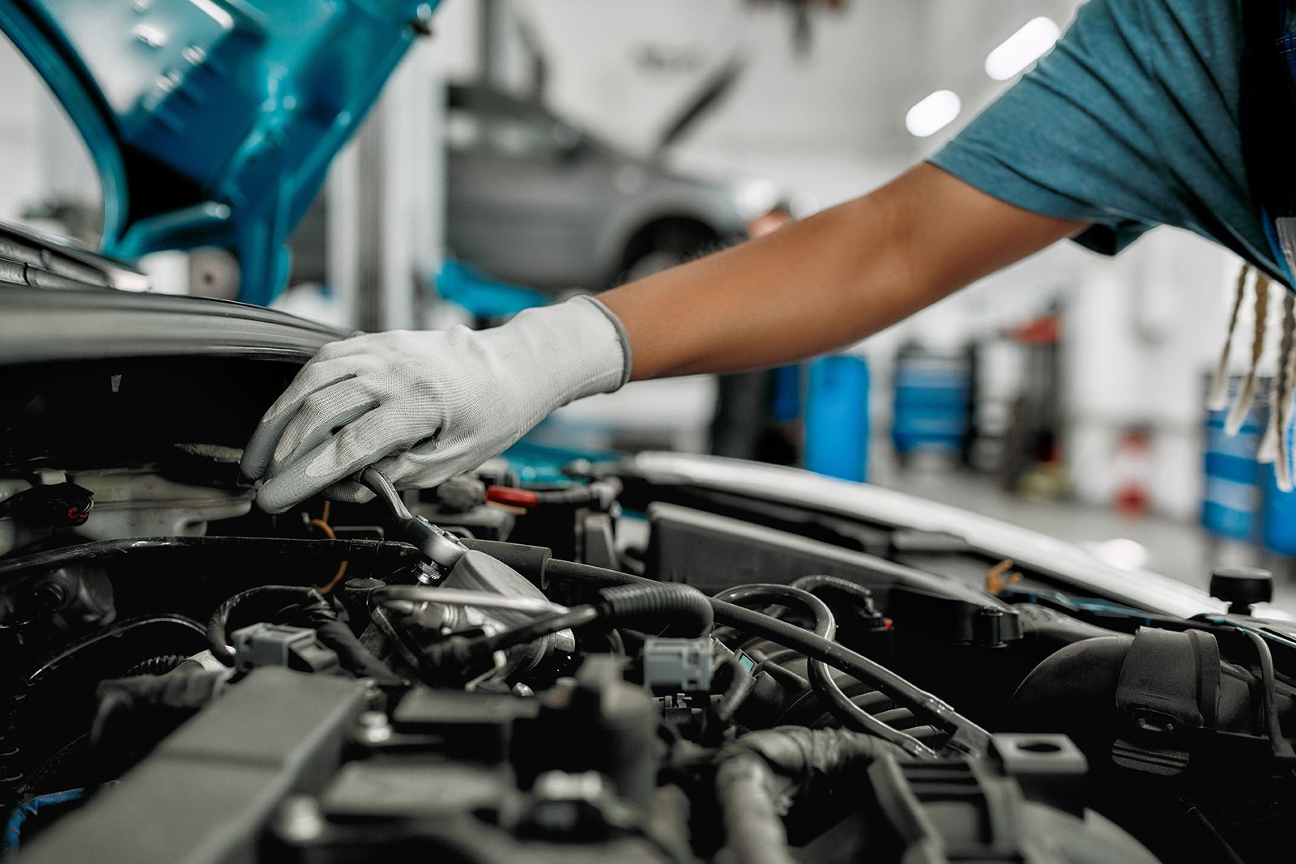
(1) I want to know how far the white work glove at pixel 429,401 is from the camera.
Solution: About 58.5 centimetres from the camera.
